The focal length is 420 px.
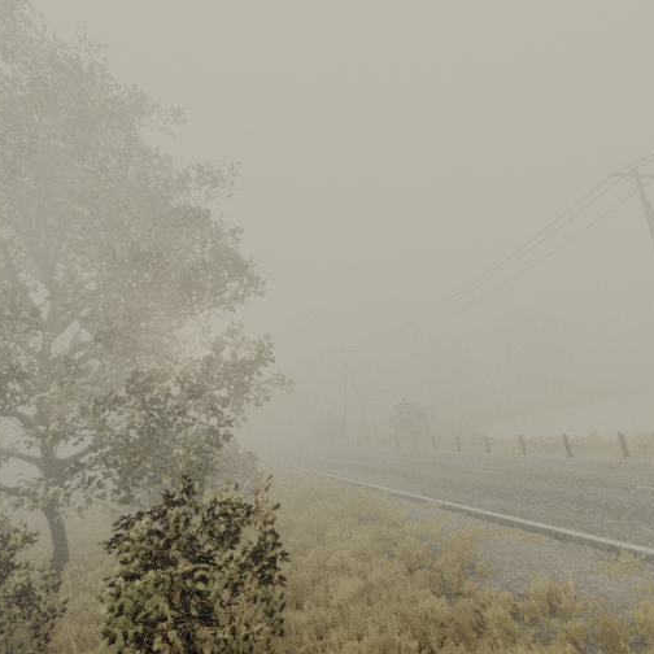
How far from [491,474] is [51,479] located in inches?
639

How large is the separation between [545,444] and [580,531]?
13509 mm

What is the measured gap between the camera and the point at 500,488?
14390mm

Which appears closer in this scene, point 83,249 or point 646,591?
point 646,591

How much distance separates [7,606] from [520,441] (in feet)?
69.4

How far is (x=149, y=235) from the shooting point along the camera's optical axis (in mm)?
15211

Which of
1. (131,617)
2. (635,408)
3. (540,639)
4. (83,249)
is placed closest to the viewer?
(131,617)

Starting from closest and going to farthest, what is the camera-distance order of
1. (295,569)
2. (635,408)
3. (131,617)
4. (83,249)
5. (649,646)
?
(131,617) < (649,646) < (295,569) < (83,249) < (635,408)

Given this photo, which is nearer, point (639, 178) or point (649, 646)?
point (649, 646)

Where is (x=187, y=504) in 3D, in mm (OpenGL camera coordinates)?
(-2218, -2813, -6290)

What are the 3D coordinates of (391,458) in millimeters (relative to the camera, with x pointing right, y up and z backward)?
(3948, -8409, -26290)

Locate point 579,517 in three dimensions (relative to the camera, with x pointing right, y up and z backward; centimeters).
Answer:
(613, -470, -1051)

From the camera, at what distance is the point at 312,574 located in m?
9.82

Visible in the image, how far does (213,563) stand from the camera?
536 cm

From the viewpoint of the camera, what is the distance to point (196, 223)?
46.1 feet

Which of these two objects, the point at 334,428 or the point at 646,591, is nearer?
the point at 646,591

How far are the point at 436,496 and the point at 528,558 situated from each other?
6.14 metres

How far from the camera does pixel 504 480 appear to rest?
50.4 feet

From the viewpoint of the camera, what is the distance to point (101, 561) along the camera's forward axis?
12153 millimetres

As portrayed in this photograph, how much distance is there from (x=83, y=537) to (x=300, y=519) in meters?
9.88

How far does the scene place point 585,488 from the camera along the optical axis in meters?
12.7
